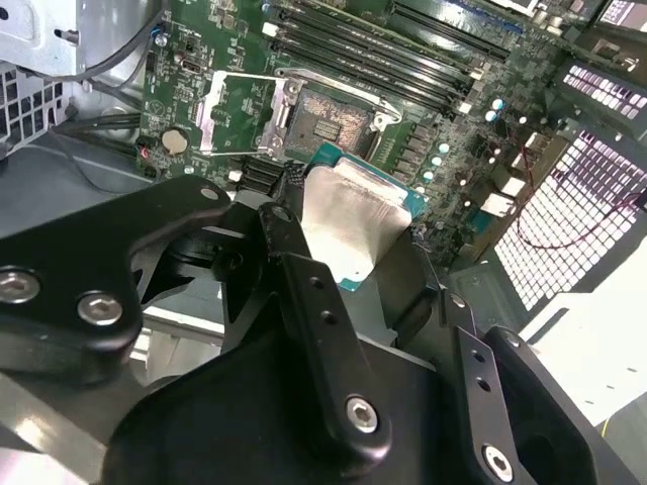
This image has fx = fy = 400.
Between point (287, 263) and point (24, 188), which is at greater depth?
Between point (287, 263) and point (24, 188), the more distant from the lens is point (24, 188).
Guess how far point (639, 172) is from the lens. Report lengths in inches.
The camera sees point (639, 172) at a depth of 8.9 inches.
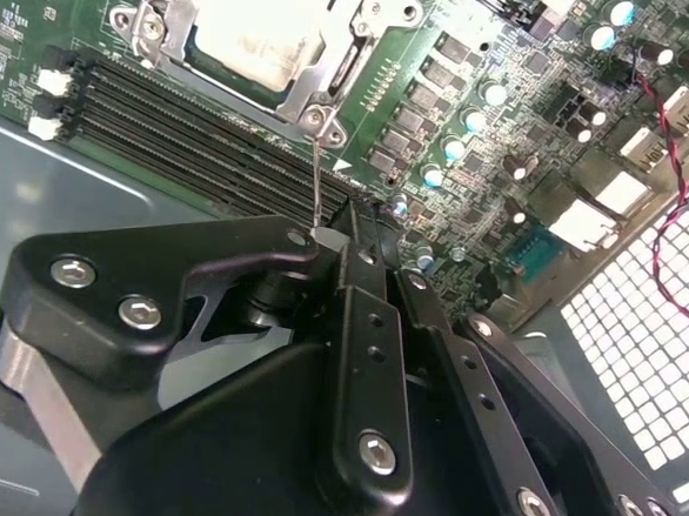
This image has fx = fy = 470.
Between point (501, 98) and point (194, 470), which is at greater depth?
Between point (501, 98) and point (194, 470), the more distant from the lens is point (501, 98).
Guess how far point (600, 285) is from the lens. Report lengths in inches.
The camera sees point (600, 285) at a depth of 7.5 inches.
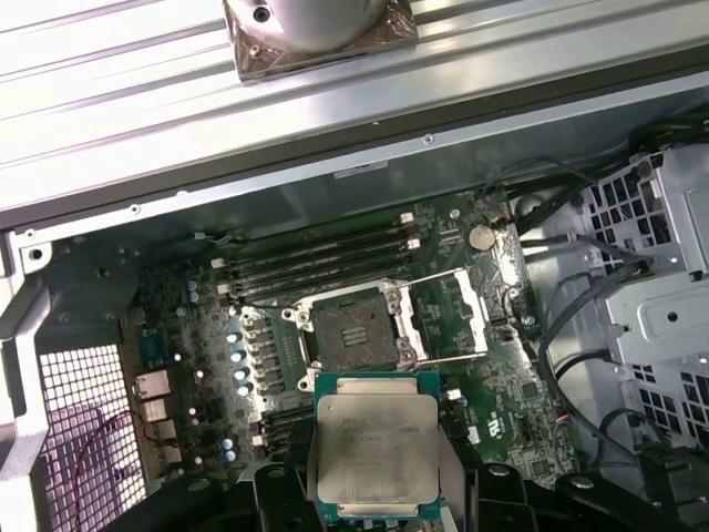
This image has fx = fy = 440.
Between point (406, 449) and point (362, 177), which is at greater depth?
Between point (406, 449) and point (362, 177), the more distant from the lens is point (362, 177).
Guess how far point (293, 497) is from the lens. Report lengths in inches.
The camera sees point (293, 497) at a depth of 3.9 inches.
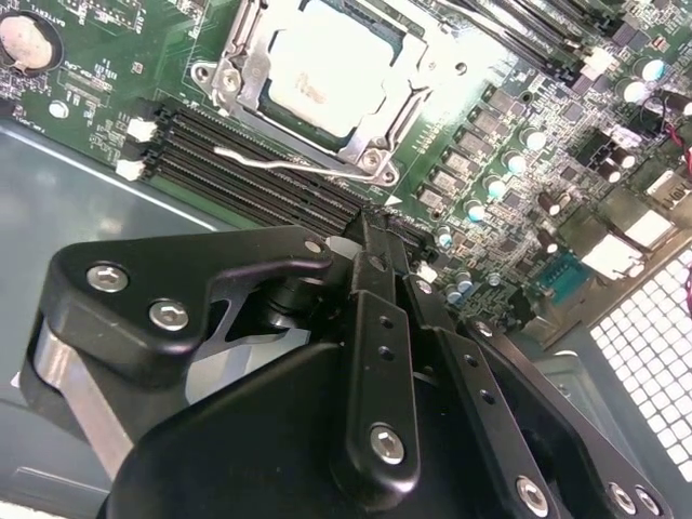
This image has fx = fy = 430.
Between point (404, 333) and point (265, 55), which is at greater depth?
Between point (404, 333) and point (265, 55), the more distant from the lens is point (265, 55).
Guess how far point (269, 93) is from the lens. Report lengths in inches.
The camera sees point (269, 93) at a depth of 7.0 inches.
